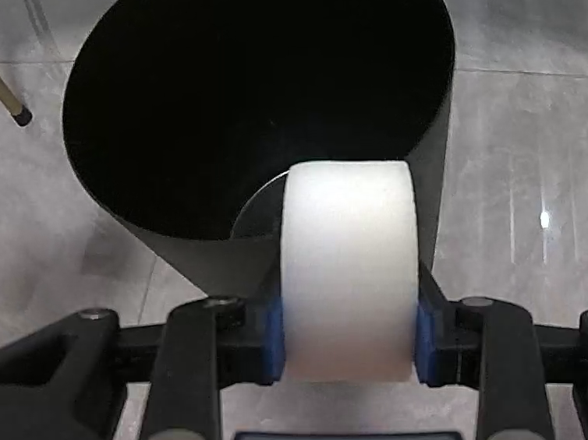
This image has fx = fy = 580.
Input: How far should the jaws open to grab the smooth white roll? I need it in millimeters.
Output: 27 mm
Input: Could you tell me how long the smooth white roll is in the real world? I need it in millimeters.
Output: 47 mm
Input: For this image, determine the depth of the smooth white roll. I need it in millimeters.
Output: 118 mm
